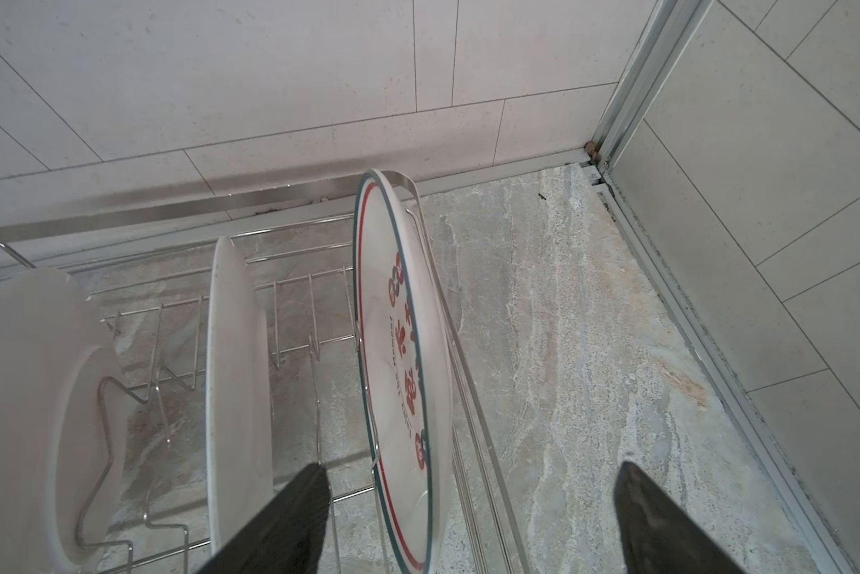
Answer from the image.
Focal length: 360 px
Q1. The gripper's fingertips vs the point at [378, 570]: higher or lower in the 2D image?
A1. Higher.

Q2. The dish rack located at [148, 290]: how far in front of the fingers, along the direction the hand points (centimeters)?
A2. 23.1 cm.

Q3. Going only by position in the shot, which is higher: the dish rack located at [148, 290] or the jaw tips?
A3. The dish rack located at [148, 290].

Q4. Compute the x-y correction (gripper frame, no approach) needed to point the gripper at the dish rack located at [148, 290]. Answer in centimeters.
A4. Left: 28.3 cm / down: 6.8 cm.

